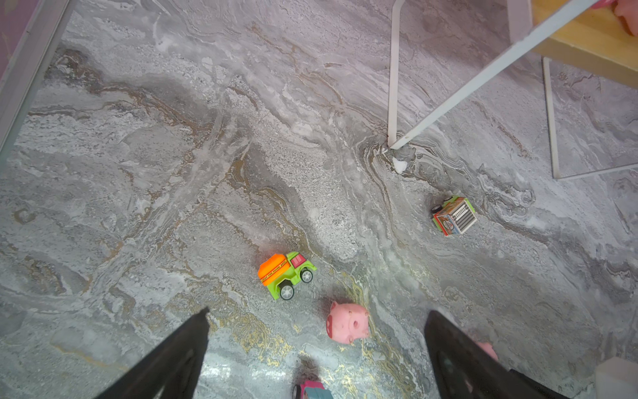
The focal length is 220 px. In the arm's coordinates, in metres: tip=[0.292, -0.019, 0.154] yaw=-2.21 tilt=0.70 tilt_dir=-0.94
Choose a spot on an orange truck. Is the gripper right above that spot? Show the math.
Orange truck: pixel (284, 270)
Going straight down, the gripper lands at: (286, 279)
Offset right in the picture ~ -0.002 m
Offset up in the picture ~ 0.007 m
Picture right, in the arm's axes = (cos(yaw), sin(yaw)) = (cos(-2.21), sin(-2.21)) = (-0.597, -0.803)
Picture up, in the arm's axes = (-sin(yaw), cos(yaw)) = (0.803, -0.597)
Move = offset right * picture right + offset up * picture up = -0.002 * (-0.597, -0.803) + 0.007 * (0.803, -0.597) = (0.007, -0.003) m
Goal = tip + move = (0.292, -0.019) + (0.007, -0.003) = (0.299, -0.022) m
Distance to move = sqrt(0.007**2 + (-0.003)**2) = 0.008 m
Lined up (within 0.02 m)? 0.008 < 0.02, so yes
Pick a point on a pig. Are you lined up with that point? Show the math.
Pig: pixel (346, 323)
Going straight down, the gripper lands at: (286, 279)
Offset right in the picture ~ 0.057 m
Offset up in the picture ~ -0.038 m
Picture right, in the arm's axes = (cos(yaw), sin(yaw)) = (cos(-2.21), sin(-2.21)) = (-0.597, -0.803)
Picture up, in the arm's axes = (-sin(yaw), cos(yaw)) = (0.803, -0.597)
Move = offset right * picture right + offset up * picture up = 0.057 * (-0.597, -0.803) + (-0.038) * (0.803, -0.597) = (-0.065, -0.023) m
Goal = tip + move = (0.292, -0.019) + (-0.065, -0.023) = (0.227, -0.042) m
Distance to move = sqrt((-0.065)**2 + (-0.023)**2) = 0.069 m
Lined up (within 0.02 m)? 0.069 >= 0.02, so no
